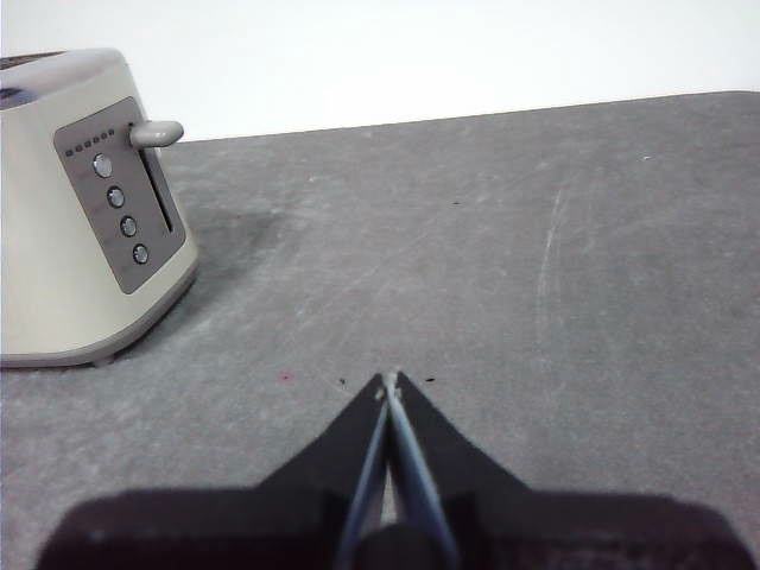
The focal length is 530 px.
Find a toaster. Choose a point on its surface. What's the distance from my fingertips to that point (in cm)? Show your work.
Where the fingertips would meet: at (393, 411), depth: about 12.3 cm
Toaster: at (71, 201), depth: about 31.2 cm
Forward = object depth - fingertip depth = 31.2 - 12.3 = 18.9 cm
Right of the fingertips: about -18.5 cm
Down from the fingertips: about -7.7 cm
Straight-line distance = sqrt(forward^2 + right^2 + down^2) = sqrt(18.9^2 + (-18.5)^2 + (-7.7)^2) = 27.5 cm
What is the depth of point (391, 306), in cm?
38.0
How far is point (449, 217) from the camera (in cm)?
48.8
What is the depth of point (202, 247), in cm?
50.4
